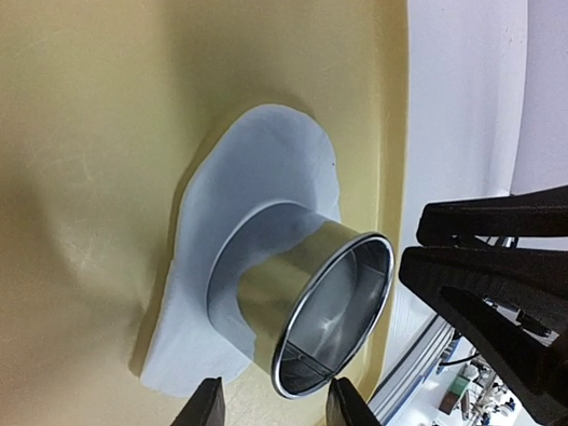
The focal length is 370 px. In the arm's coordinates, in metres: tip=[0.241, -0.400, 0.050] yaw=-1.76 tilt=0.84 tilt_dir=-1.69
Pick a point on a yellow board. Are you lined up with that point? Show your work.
Yellow board: at (101, 68)
Going straight down, the gripper lands at: (255, 372)
Gap right in the image ≈ -0.016 m
Gap up in the image ≈ 0.084 m
Image right, in the arm's axes = (cos(yaw), sin(yaw)) = (cos(-1.76), sin(-1.76)) = (-0.188, -0.982)
Image up, in the arm's axes = (-sin(yaw), cos(yaw)) = (0.982, -0.188)
Move = gap right · image right + gap up · image up = -0.016 · (-0.188, -0.982) + 0.084 · (0.982, -0.188) = (0.085, 0.000) m
New position = tip + move = (0.241, -0.400) + (0.085, 0.000) = (0.326, -0.400) m
Length of the move = √(0.085² + 0.000²) = 0.085 m
Lined up (within 0.02 m)? 0.085 ≥ 0.02, so no
